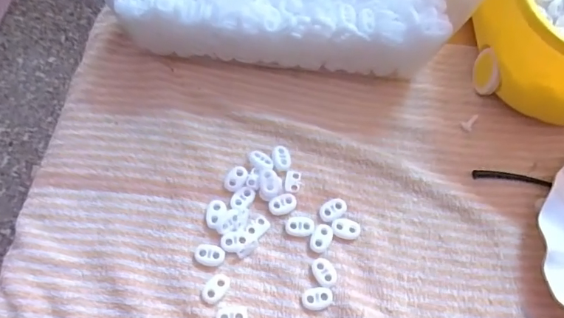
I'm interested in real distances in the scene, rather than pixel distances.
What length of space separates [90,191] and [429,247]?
273mm

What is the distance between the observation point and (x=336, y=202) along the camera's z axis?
345mm

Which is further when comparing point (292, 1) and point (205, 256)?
point (292, 1)

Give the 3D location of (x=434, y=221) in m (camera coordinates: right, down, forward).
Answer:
(0.123, 0.050, 0.349)

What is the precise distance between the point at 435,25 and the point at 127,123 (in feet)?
0.86

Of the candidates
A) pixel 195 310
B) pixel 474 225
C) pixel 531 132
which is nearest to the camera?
pixel 195 310

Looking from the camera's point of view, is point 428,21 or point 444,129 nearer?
point 428,21

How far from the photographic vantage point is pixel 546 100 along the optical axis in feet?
1.15

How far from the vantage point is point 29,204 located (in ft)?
1.11

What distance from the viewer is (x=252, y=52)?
36.2 centimetres

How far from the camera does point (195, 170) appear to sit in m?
0.36

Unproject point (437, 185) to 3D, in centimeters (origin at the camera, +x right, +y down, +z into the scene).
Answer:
(12.7, 2.1, 35.3)

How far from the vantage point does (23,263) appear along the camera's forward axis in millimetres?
314

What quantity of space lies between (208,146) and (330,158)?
0.340 ft

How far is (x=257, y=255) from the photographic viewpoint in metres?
0.33

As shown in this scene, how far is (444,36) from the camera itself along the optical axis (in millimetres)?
330

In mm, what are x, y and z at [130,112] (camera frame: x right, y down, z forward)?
(-132, -41, 377)

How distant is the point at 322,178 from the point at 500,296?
0.527 ft

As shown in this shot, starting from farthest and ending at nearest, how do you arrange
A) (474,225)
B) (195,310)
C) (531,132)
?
(531,132), (474,225), (195,310)

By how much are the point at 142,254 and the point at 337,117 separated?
0.20 m

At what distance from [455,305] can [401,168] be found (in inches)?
4.40

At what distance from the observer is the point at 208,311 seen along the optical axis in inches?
12.14

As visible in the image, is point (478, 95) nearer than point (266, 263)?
No
